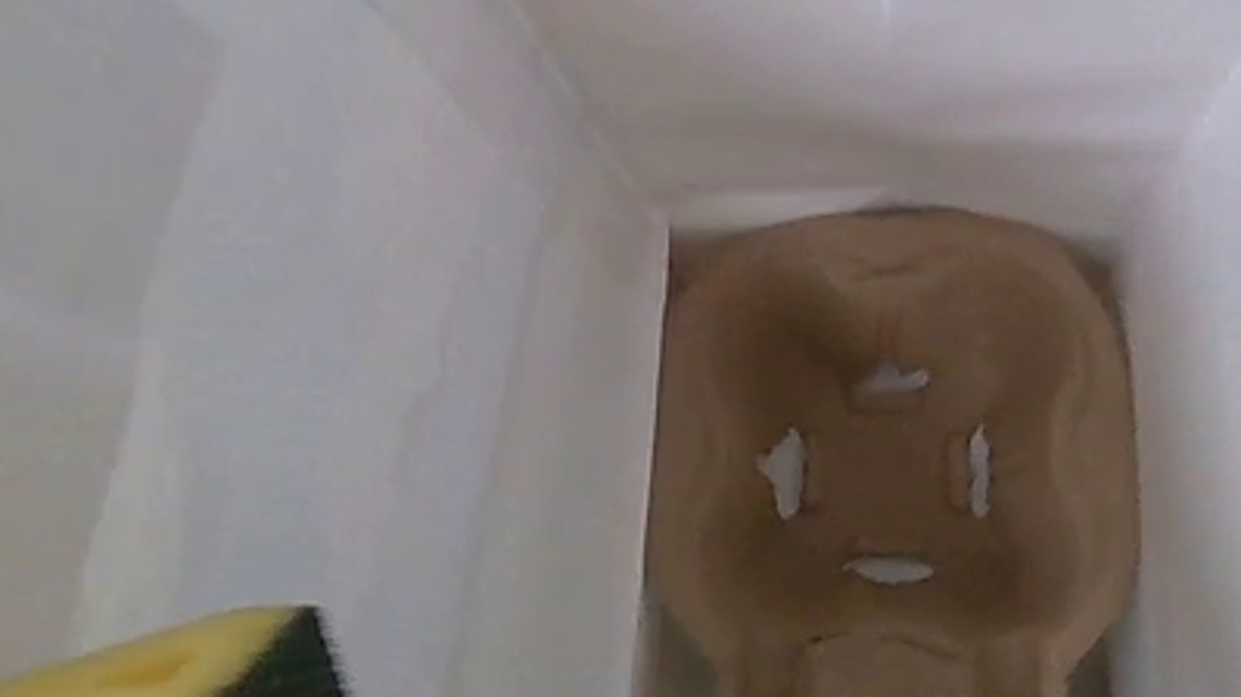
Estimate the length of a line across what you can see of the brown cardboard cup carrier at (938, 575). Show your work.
Actual size ≈ 10.0 cm
Edges: (654, 575), (1133, 575)
Size in the image = 1133 − 654 = 479 px
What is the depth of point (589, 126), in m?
0.223
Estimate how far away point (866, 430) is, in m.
0.291
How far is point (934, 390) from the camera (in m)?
0.289
